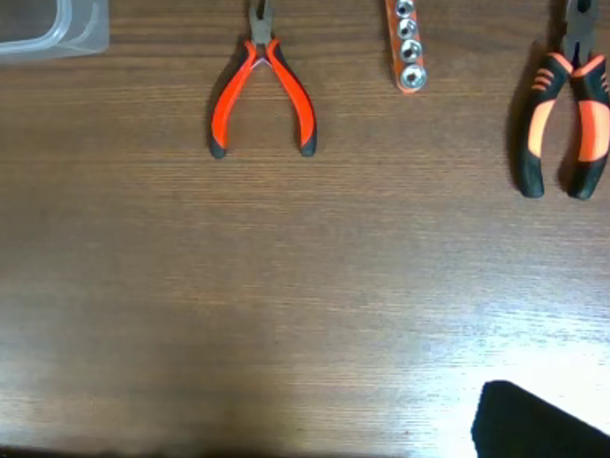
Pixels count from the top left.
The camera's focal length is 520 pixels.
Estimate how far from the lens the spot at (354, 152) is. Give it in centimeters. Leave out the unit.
37.6
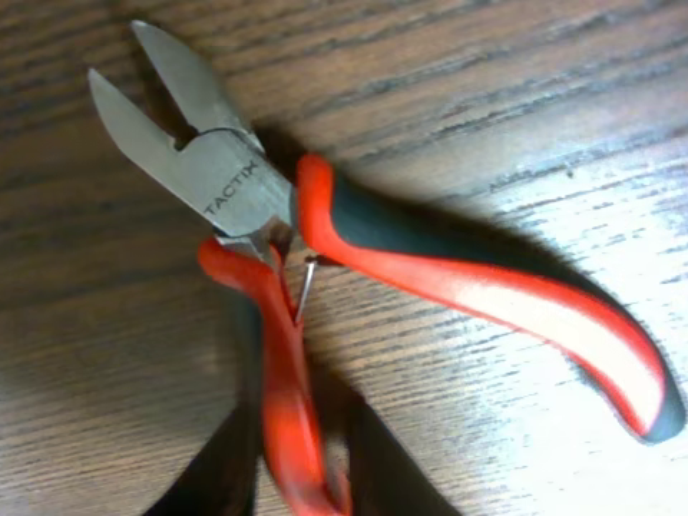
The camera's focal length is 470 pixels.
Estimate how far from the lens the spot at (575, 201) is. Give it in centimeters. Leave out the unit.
8.1
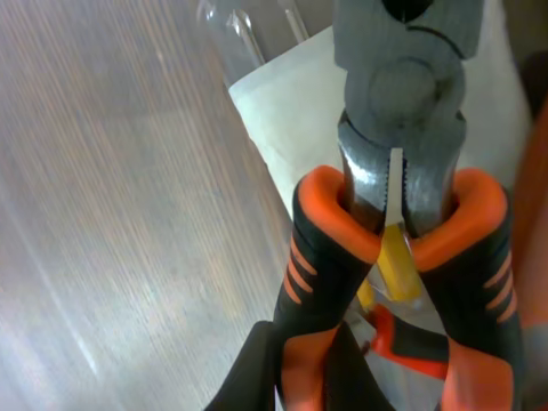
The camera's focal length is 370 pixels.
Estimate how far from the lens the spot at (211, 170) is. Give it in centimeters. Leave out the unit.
14.3
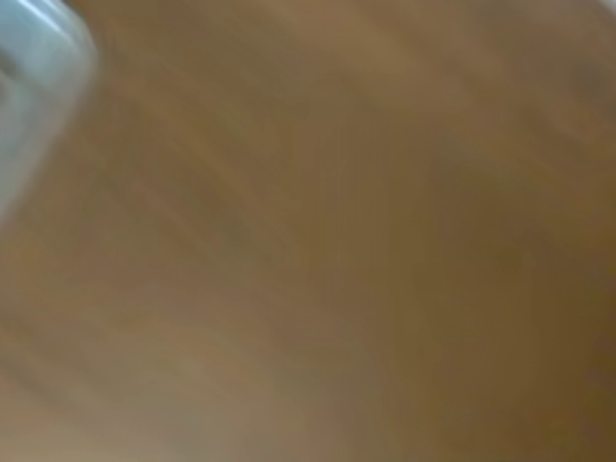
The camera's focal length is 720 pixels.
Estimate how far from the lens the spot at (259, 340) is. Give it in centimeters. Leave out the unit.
42.5
